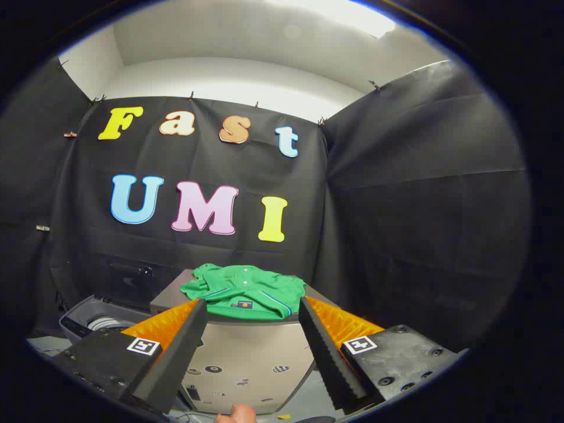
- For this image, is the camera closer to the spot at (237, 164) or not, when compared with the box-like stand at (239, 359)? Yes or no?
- No
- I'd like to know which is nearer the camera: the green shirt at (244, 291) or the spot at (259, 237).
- The green shirt at (244, 291), it seems.
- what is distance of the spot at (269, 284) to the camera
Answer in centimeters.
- Depth: 43.1 centimeters.
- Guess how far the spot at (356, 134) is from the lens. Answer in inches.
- That's 38.3 inches.
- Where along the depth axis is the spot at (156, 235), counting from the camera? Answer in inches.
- The spot at (156, 235) sits about 33.8 inches away.
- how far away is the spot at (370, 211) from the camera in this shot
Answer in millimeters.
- 891 millimeters or so.
